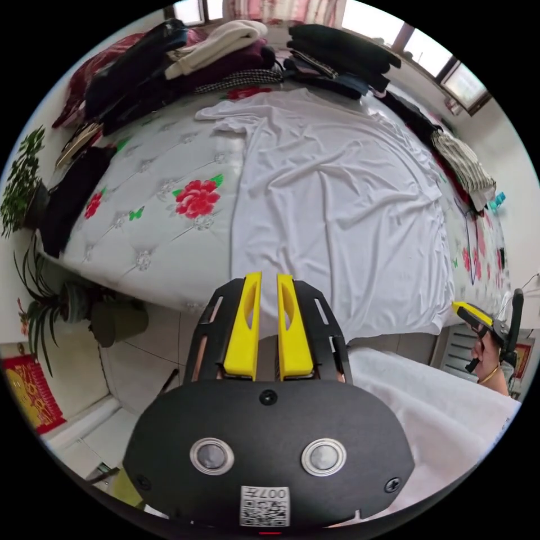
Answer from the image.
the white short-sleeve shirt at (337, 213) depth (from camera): 0.234 meters
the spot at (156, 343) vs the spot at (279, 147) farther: the spot at (156, 343)
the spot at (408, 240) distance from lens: 0.239 meters
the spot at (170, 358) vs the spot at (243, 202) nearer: the spot at (243, 202)
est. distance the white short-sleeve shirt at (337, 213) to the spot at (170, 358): 1.276 meters
